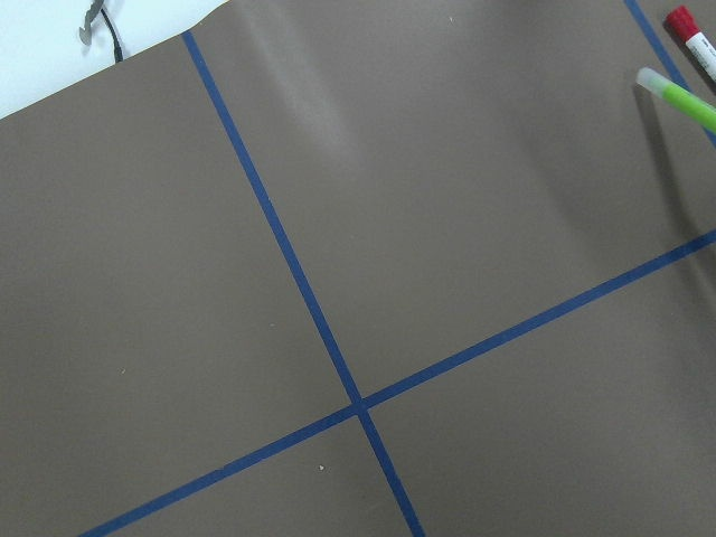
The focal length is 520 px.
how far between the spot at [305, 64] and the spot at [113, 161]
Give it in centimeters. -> Just about 20.9 centimeters.
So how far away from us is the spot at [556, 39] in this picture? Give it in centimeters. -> I'd estimate 49.5 centimeters.
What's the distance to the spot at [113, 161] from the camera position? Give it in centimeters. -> 50.4 centimeters from the camera.
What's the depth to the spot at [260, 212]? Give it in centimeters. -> I'd estimate 49.0 centimeters.
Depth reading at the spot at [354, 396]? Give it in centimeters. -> That's 46.5 centimeters.
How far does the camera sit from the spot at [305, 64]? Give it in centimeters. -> 50.5 centimeters from the camera.
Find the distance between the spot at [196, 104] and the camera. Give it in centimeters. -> About 50.6 centimeters.
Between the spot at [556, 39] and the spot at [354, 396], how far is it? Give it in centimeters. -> 38.6 centimeters or so.
